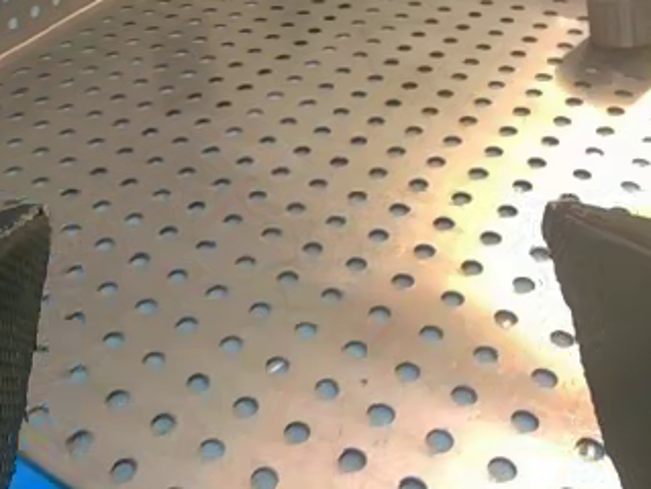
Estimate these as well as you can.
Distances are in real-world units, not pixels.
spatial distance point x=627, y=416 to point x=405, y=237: 16.4cm
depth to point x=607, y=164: 28.4cm
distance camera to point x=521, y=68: 33.4cm
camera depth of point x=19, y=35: 35.9cm
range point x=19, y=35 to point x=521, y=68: 22.7cm
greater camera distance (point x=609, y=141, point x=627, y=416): point x=609, y=141
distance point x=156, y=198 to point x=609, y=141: 16.0cm
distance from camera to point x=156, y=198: 27.3cm
